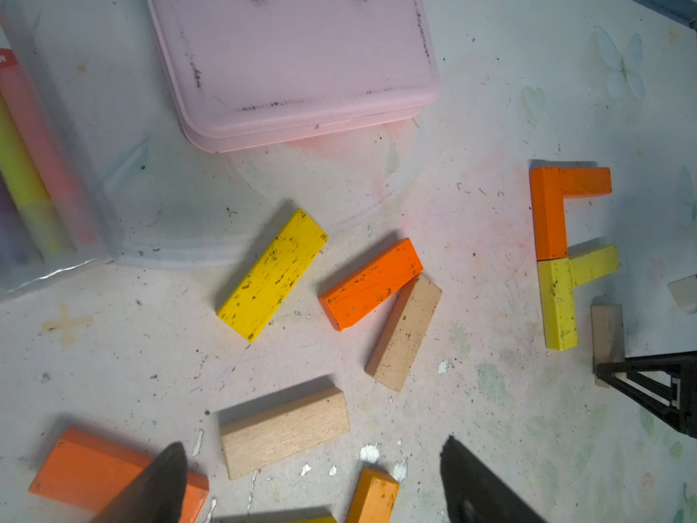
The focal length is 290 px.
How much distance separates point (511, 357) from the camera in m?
0.31

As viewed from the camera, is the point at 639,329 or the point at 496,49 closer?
the point at 496,49

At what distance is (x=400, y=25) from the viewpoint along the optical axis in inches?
9.17

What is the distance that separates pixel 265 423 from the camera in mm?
184

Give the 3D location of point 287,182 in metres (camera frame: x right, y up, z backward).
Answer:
(-0.047, 0.054, -0.217)

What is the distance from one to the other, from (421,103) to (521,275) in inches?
7.68

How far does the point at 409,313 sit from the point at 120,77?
250 mm

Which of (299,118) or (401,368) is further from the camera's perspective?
(401,368)

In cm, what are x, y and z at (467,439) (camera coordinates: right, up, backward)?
(10.9, -15.6, -28.2)

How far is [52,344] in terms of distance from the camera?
0.478ft

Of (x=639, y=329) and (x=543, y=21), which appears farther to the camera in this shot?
(x=639, y=329)

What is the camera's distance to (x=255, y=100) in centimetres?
18.0

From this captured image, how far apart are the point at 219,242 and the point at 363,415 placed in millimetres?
167

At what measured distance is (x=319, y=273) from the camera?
224 millimetres

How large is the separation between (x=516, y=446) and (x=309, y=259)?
0.28m

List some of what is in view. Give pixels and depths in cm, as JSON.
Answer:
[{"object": "loose building blocks", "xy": [272, 273], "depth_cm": 19.3}, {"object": "pink case", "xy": [293, 68], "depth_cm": 19.2}]

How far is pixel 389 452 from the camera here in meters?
0.24

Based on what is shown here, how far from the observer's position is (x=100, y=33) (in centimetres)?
16.8
